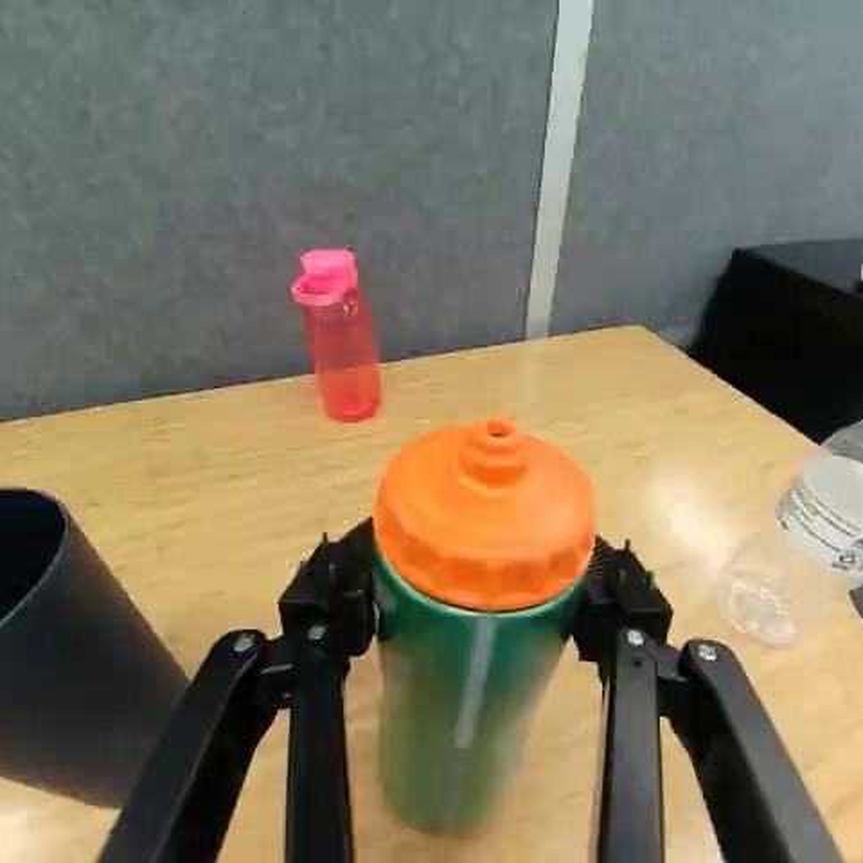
Zoomed in at the top of this image and scrolling down, which of the grey partition at (241, 200) or the green bottle at (453, 693) comes into view first?
[A] the green bottle [B] the grey partition
-> B
Would the black cup at (17, 667) take up less of the picture if it were relocated to the pink bottle at (344, 358)'s position?
[A] yes [B] no
-> A
Using pixel coordinates with the origin at the top-left corner, does the green bottle at (453, 693) have a smaller x value than the black cup at (17, 667)?
[A] no [B] yes
-> A
To shift a zoomed-in viewing window from the grey partition at (241, 200) over to the green bottle at (453, 693), would the window move left or right?
[A] left [B] right
-> B
If this photo were rotated 360 degrees, which side would the black cup at (17, 667) be on, left or right?
[A] left [B] right
-> A
With one ping from a sonar on the camera, would it pick up the echo off the green bottle at (453, 693) after the one off the pink bottle at (344, 358)?
[A] no [B] yes
-> A
